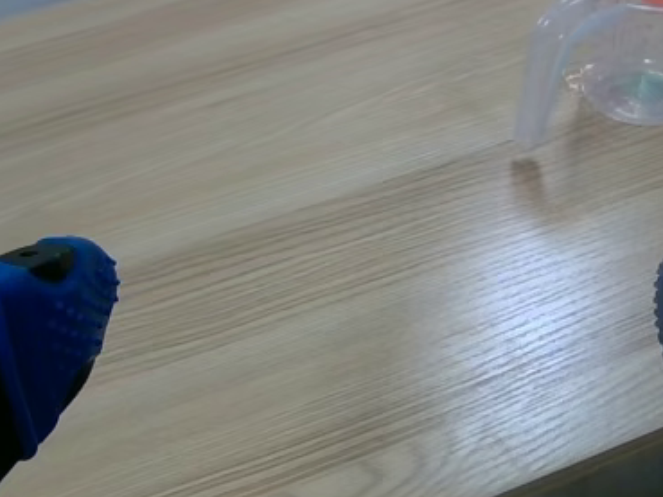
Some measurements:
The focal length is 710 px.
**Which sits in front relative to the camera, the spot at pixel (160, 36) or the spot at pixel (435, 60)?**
spot at pixel (435, 60)

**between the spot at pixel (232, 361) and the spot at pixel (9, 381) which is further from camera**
spot at pixel (232, 361)

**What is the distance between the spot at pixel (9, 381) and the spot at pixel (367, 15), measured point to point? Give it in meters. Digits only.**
0.526

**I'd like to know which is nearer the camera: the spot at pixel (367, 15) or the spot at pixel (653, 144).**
spot at pixel (653, 144)

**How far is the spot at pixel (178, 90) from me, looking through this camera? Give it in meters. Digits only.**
0.530

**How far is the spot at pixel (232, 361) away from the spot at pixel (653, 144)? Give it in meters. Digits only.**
0.275

